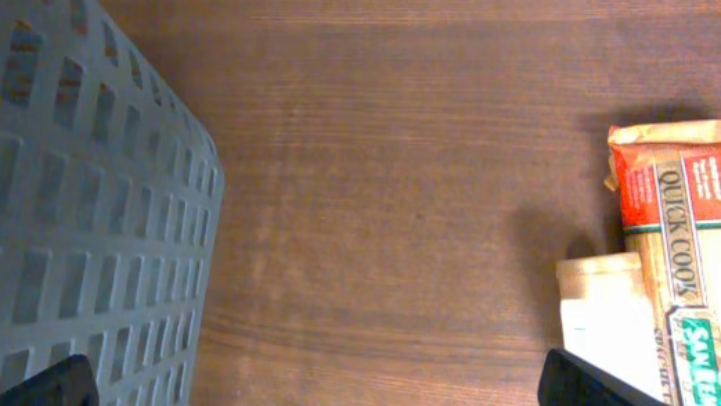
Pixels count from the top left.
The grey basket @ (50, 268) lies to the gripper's left.
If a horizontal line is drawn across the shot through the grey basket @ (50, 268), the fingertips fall below it.
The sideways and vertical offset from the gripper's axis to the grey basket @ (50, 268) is 0.103 m left and 0.020 m down.
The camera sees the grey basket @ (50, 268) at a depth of 0.171 m.
